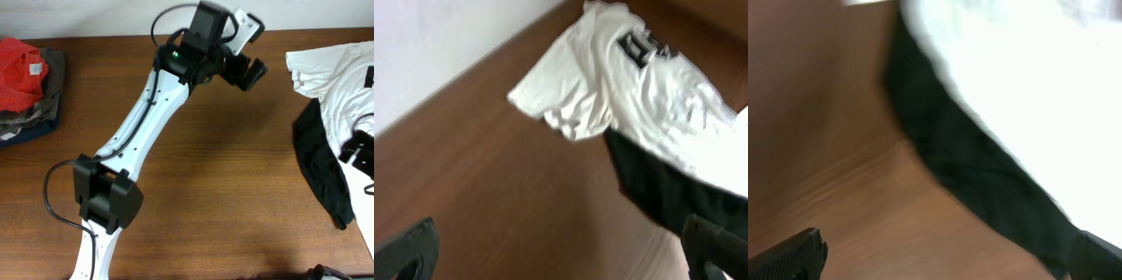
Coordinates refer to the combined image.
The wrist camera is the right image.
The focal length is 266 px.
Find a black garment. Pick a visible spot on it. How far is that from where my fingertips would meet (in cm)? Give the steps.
Where the fingertips would meet: pixel (945, 243), depth ≈ 9.5 cm
Black garment: pixel (972, 164), depth ≈ 28.7 cm
Ahead = object depth − fingertip depth = 28.7 − 9.5 = 19.2 cm
Right of the fingertips ≈ 3.0 cm
Down from the fingertips ≈ -1.5 cm
Distance = √(ahead² + right² + down²) = √(19.2² + 3.0² + (-1.5)²) = 19.5 cm
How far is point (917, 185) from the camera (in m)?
0.316
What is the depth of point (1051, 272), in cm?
27.5
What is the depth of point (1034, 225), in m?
0.275
